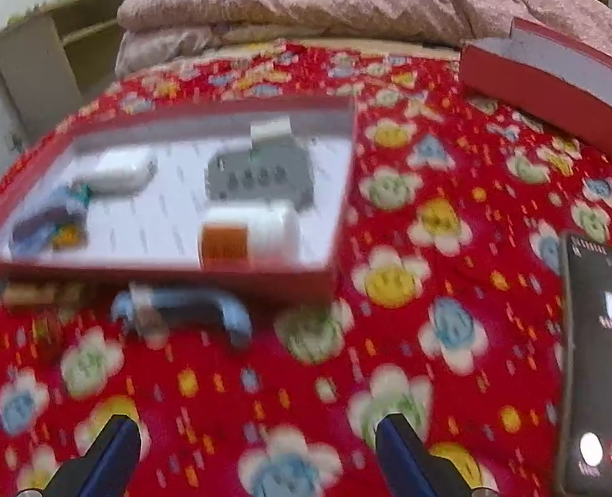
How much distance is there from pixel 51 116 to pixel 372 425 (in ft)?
5.24

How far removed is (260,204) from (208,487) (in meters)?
0.16

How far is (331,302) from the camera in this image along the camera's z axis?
0.19m

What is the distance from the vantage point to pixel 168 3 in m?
0.70

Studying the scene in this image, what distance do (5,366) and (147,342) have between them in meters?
0.11

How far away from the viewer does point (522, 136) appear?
11.82 inches

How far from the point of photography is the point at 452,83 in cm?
40.9

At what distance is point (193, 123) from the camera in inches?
12.45

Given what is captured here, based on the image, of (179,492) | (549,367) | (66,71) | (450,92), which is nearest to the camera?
(179,492)

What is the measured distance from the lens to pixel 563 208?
23.2 centimetres

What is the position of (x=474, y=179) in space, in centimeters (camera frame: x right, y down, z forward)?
(11.7, -5.1, 25.3)

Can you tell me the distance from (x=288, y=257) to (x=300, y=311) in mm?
31

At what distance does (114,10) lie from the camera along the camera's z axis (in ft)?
4.56

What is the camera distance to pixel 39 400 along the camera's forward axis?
16.9cm

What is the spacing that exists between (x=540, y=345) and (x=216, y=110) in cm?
28.4

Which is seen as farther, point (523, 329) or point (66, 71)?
point (66, 71)

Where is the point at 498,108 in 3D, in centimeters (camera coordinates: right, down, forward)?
(19.8, -15.0, 35.2)

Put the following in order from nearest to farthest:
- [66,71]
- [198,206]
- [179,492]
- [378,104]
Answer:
[179,492]
[198,206]
[378,104]
[66,71]

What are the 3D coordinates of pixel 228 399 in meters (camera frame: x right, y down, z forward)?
(-0.034, 0.068, 0.166)

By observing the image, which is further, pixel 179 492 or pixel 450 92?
pixel 450 92

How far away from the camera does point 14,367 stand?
0.18 m

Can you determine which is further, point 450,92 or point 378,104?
point 450,92

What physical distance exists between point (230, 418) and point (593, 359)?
18.7 cm
